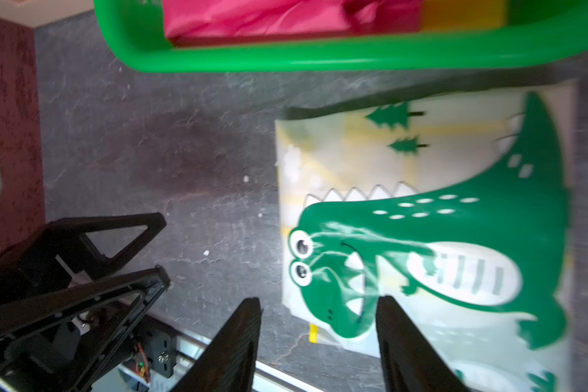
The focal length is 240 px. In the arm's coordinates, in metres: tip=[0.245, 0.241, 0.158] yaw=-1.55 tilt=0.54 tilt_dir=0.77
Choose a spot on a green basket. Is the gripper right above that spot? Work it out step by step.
Green basket: pixel (557, 18)
Where the gripper would land: (367, 232)
Error right in the image: about 0.093 m
Error up in the image: about 0.119 m
Image right, in the arm's axes = (cos(yaw), sin(yaw)) = (cos(-1.55), sin(-1.55)) = (0.021, -1.000)
Image up, in the arm's axes = (-sin(yaw), cos(yaw)) = (1.000, 0.021)
Move = error right * image right + error up * image up = 0.093 * (0.021, -1.000) + 0.119 * (1.000, 0.021) = (0.121, -0.091) m
New position = tip + move = (0.245, 0.241) + (0.121, -0.091) = (0.366, 0.150) m
Length of the move = sqrt(0.121^2 + (-0.091)^2) = 0.151 m
Lined up (within 0.02 m)? 0.151 >= 0.02, so no
